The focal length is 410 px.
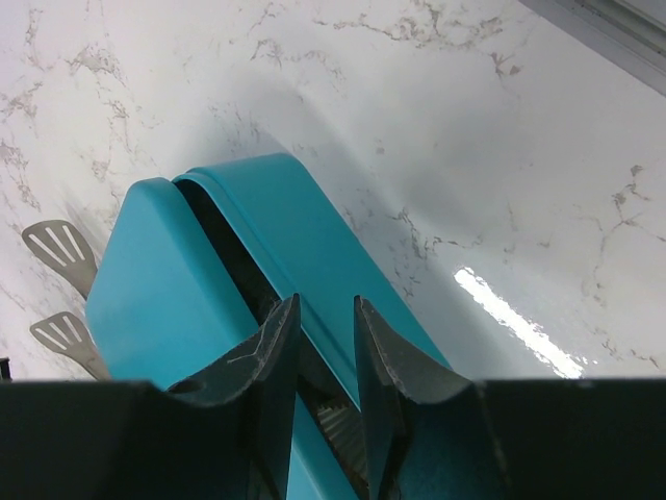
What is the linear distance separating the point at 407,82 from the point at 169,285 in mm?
130

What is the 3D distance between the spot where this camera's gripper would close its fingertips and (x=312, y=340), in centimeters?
1.3

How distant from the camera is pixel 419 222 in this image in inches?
7.04

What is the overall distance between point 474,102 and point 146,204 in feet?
0.44

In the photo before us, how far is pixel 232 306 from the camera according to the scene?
155 millimetres

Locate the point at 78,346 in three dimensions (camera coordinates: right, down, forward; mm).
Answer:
(-270, 102, 431)

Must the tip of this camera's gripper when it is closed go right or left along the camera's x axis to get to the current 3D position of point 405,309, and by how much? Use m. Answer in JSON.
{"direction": "right", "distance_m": 0.036}

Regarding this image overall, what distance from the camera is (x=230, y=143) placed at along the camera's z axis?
23.2 centimetres

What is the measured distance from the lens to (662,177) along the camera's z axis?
126mm

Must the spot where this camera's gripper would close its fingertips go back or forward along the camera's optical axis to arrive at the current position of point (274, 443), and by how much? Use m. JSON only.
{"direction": "back", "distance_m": 0.066}

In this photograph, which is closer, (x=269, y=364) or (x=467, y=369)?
(x=269, y=364)

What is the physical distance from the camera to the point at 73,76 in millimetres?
309

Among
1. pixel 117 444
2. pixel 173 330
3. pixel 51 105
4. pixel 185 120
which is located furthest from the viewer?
pixel 51 105

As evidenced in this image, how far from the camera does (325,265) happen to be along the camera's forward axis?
0.17 m

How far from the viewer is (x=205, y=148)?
0.807 feet

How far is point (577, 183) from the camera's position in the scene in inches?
5.51

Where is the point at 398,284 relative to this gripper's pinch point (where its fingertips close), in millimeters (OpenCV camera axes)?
(34, -4, 46)

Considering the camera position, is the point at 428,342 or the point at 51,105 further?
the point at 51,105

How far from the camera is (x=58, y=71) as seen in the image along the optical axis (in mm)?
319

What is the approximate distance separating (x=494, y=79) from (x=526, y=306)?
0.09 m

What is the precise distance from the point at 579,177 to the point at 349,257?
9.3 centimetres

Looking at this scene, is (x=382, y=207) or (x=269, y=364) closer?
(x=269, y=364)

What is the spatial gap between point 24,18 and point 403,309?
37.9cm

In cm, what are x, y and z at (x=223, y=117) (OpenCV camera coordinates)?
(-6.1, -7.6, 22.9)

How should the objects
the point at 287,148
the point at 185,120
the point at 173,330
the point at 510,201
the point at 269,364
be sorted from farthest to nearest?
the point at 185,120
the point at 287,148
the point at 173,330
the point at 510,201
the point at 269,364

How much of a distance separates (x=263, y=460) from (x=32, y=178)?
0.47 m

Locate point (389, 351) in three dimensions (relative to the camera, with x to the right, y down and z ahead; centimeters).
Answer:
(1.4, 2.3, 9.4)
